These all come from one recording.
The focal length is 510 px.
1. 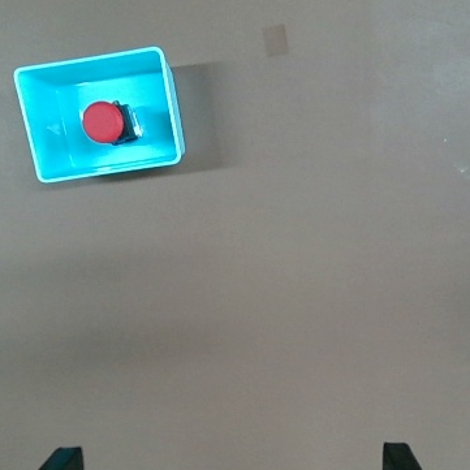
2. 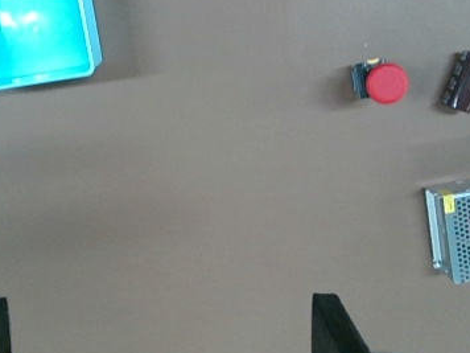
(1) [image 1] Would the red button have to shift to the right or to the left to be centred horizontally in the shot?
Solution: Right.
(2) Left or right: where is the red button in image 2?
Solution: Right.
